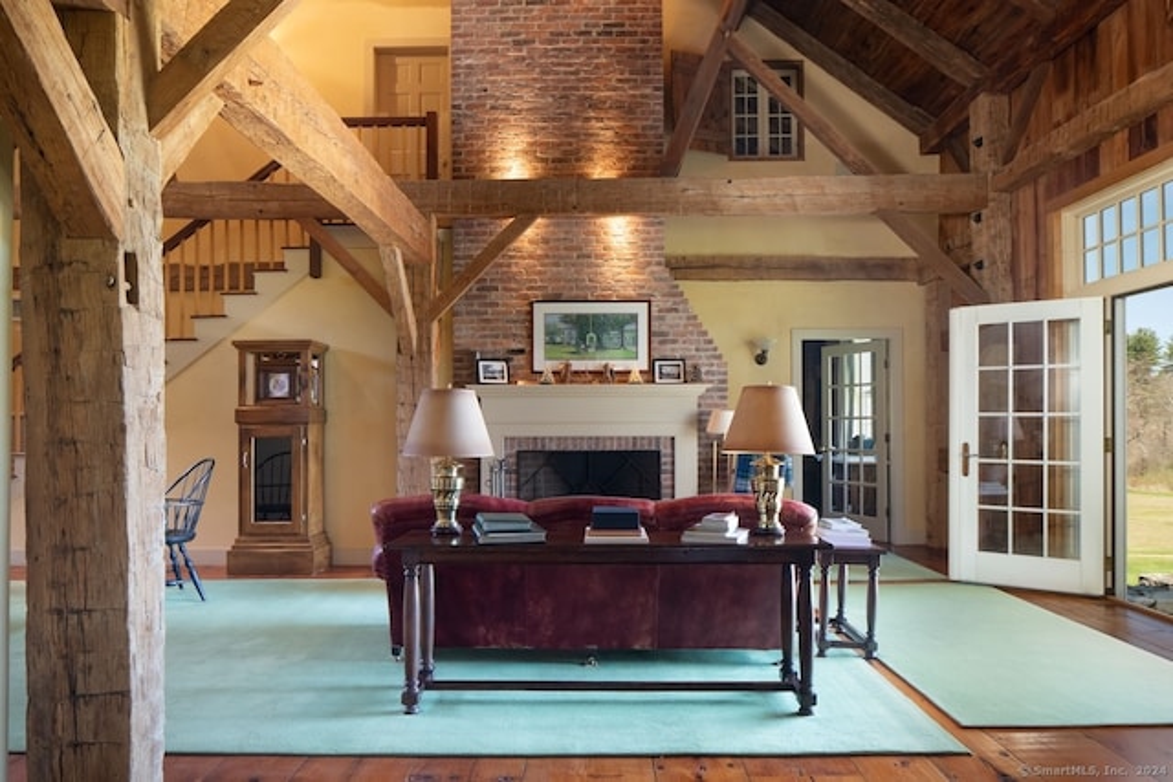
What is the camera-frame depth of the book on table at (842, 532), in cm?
404.9
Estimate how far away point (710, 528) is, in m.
3.381
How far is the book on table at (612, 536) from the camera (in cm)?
341.8
